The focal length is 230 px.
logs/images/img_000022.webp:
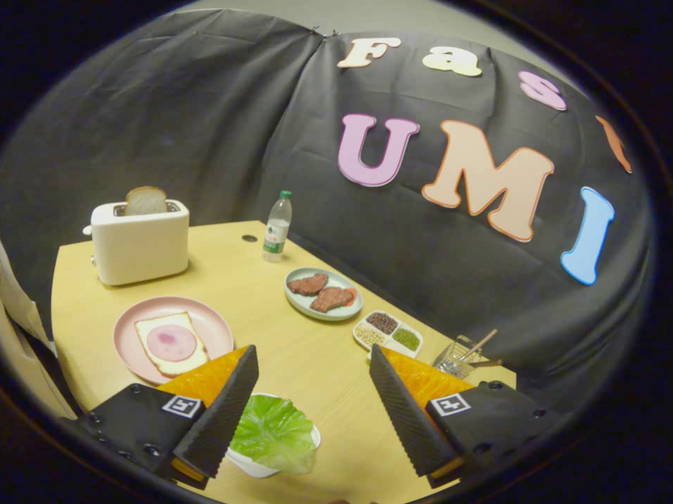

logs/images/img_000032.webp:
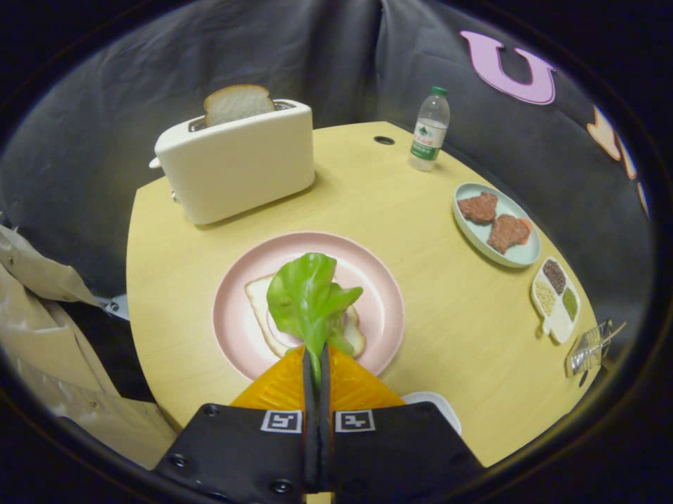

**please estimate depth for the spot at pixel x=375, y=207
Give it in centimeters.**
37.1 centimetres

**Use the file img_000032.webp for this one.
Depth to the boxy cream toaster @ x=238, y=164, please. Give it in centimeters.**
26.1 centimetres

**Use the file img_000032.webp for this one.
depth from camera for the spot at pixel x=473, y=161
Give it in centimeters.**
54.1 centimetres

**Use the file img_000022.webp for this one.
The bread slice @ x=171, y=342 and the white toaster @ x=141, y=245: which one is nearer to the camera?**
the bread slice

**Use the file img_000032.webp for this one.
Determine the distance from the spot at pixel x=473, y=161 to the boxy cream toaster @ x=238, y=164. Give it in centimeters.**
62.9 centimetres

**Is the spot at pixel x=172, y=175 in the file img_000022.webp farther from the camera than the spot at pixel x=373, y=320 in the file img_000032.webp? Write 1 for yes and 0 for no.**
1

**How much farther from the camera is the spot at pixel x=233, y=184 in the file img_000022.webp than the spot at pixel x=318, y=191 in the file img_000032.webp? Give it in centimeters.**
48.9 centimetres

